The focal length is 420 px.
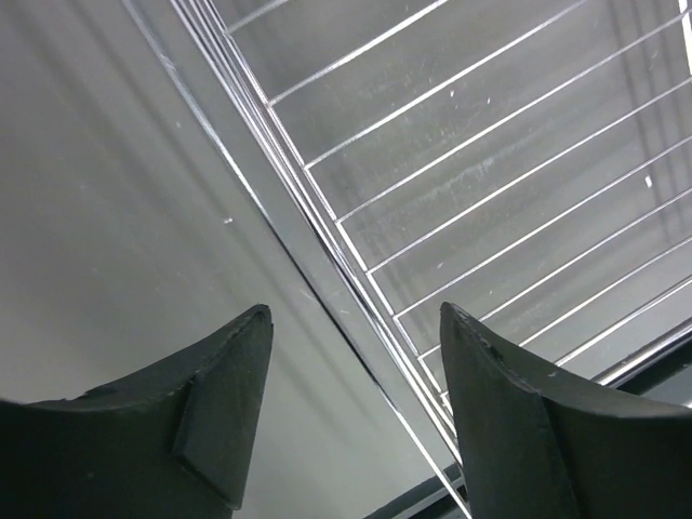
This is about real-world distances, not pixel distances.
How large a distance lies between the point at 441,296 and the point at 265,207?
115 mm

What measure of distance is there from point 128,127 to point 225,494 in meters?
0.161

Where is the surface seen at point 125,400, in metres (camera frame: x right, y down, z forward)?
(-0.037, 0.023, 0.068)

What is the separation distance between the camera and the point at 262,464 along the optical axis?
0.263m

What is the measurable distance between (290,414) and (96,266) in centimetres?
13.6

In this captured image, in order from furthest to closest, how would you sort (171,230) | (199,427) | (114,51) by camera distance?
(171,230), (114,51), (199,427)

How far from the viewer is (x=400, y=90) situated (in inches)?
8.16

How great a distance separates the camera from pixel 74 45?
6.82 inches

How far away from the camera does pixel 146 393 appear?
74 millimetres

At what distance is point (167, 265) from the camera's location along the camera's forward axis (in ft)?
0.691

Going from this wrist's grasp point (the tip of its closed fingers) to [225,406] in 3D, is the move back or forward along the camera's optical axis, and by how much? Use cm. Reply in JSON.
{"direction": "back", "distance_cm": 4.9}

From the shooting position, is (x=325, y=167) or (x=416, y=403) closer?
(x=325, y=167)

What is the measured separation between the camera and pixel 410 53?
0.203 m

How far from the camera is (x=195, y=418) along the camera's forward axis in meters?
0.082

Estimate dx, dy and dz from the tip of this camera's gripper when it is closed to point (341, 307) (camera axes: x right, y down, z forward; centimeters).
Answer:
(-0.7, 0.8, 9.0)

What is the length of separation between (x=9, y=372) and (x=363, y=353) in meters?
0.185

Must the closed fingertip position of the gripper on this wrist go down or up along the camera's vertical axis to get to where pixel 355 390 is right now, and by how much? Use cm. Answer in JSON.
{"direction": "down", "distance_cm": 6.1}

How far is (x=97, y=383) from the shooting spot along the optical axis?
22.2 centimetres

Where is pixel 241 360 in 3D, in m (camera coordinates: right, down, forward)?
(-0.029, 0.027, 0.113)

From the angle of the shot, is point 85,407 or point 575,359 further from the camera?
point 575,359

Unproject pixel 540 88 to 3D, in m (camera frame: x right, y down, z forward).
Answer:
(0.100, -0.091, 0.222)

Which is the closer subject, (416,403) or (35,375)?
(35,375)

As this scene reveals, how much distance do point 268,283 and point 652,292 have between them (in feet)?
0.847

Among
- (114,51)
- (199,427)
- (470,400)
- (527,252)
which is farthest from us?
(527,252)

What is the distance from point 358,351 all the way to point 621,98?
207 mm

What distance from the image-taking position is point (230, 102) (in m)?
0.193

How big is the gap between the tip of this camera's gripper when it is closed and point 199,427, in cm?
7.4
